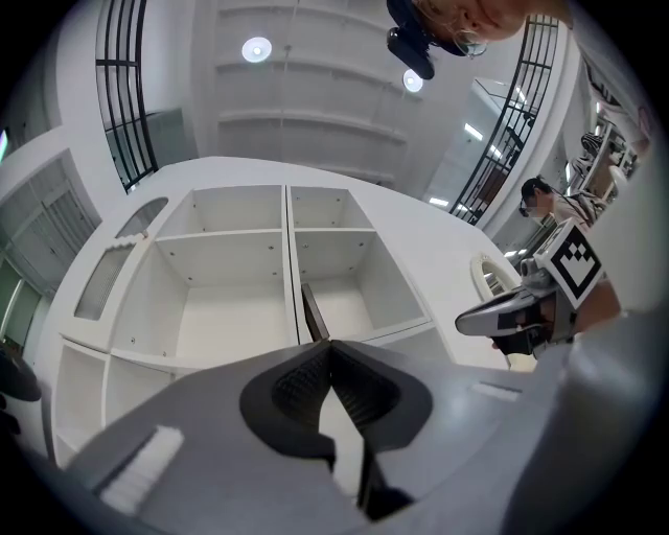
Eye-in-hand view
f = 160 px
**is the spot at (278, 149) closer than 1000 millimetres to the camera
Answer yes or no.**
No

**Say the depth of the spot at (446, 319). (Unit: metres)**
Roughly 0.602 metres

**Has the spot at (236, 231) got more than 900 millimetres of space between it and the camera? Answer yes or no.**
No

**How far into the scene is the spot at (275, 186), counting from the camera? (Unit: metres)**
Roughly 0.592 metres

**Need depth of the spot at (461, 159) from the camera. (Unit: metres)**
Roughly 3.992 metres

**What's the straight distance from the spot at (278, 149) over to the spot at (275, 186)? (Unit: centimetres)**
Roughly 438.6 centimetres

